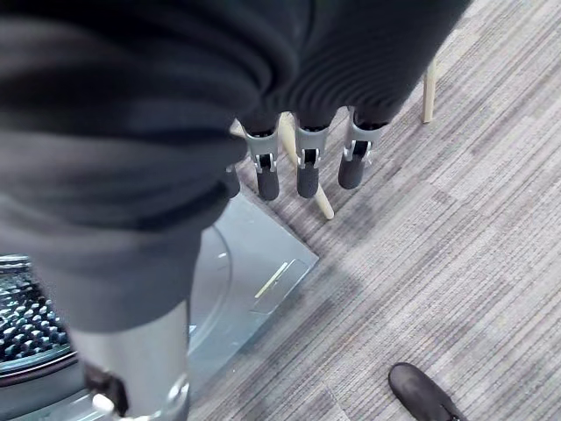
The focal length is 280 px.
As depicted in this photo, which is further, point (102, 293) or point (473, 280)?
point (473, 280)

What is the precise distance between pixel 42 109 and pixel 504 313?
2.032ft

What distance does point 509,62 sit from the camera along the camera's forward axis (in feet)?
1.949

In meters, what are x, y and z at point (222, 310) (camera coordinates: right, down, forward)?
(-0.071, 0.135, 0.439)

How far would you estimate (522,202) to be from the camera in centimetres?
50.3

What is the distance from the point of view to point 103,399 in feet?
0.249

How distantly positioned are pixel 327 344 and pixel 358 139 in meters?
0.493

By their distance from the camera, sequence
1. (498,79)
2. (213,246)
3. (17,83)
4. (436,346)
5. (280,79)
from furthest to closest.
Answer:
1. (498,79)
2. (436,346)
3. (213,246)
4. (280,79)
5. (17,83)

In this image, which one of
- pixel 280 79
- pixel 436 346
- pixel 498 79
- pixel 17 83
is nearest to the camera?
pixel 17 83

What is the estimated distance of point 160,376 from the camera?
0.079 meters

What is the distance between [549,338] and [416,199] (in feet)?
0.982

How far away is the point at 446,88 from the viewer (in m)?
0.629

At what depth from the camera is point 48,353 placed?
1.327ft

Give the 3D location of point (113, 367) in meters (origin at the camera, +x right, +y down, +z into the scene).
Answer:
(-0.040, 0.037, 0.072)

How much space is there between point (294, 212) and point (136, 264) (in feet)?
2.031

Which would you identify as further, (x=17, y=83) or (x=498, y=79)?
(x=498, y=79)

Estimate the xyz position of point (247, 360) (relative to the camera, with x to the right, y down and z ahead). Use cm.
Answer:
(-4.1, 28.3, 58.1)

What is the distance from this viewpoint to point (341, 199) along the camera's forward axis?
632 mm

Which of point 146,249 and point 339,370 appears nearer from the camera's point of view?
point 146,249

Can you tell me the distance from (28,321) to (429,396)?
70.0cm

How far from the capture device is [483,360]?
448mm

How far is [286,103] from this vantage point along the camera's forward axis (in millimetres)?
79

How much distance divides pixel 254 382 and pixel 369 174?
0.506 meters
